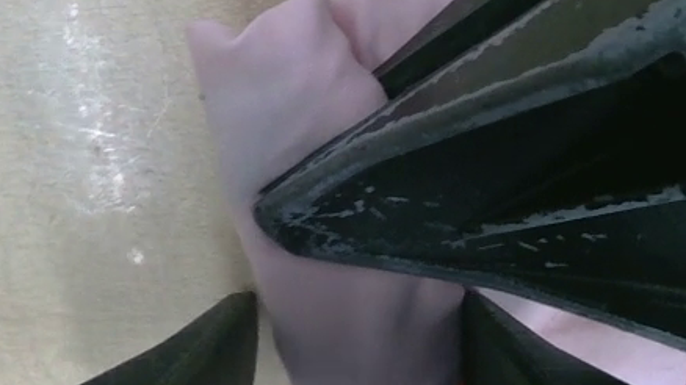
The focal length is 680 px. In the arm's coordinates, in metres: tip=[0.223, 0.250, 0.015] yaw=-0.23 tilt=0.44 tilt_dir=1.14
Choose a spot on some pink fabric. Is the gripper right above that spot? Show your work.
Pink fabric: at (365, 324)
Spot straight below the gripper: (355, 305)
Gap right in the picture ≈ 0.000 m
Gap up in the picture ≈ 0.005 m (measured parallel to the ground, though from here the point appears below the landing spot)
Picture right, in the arm's axes = (cos(yaw), sin(yaw)) = (cos(-0.23), sin(-0.23)) = (0.974, -0.228)
Picture up, in the arm's axes = (-sin(yaw), cos(yaw)) = (0.228, 0.974)
Move = gap right * picture right + gap up * picture up = 0.000 * (0.974, -0.228) + 0.005 * (0.228, 0.974) = (0.001, 0.005) m
Target = tip + move = (0.223, 0.250) + (0.001, 0.005) = (0.224, 0.255) m
Length of the move = sqrt(0.001^2 + 0.005^2) = 0.005 m
Lined up (within 0.02 m)? 0.005 < 0.02, so yes
